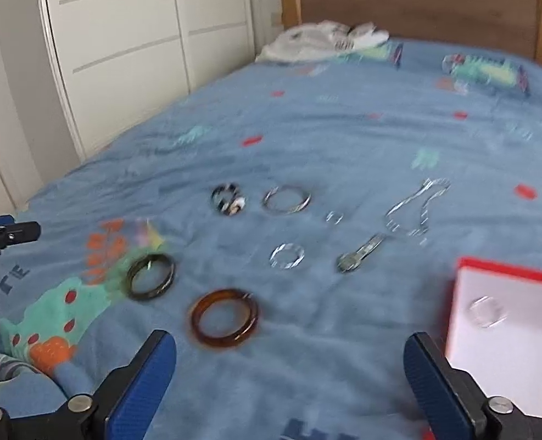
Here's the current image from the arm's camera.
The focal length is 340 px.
Q: What's the depth of the spot at pixel 272,314 in this frame?
A: 351 millimeters
Q: If I'm looking through this camera, how far away is the spot at pixel 508,21?
A: 1180 millimeters
Q: How far do you reckon the spot at pixel 508,21 is from the spot at pixel 216,74?
A: 1644 millimeters
Q: How far is it from the spot at pixel 536,91 over to the spot at pixel 272,314?
A: 1374 millimeters
Q: dist the spot at pixel 190,347 to the spot at pixel 194,343?
A: 6 millimeters
Q: distance camera the spot at pixel 48,167
A: 1399 millimeters
Q: Depth to the spot at pixel 536,91, please.
A: 971 millimeters
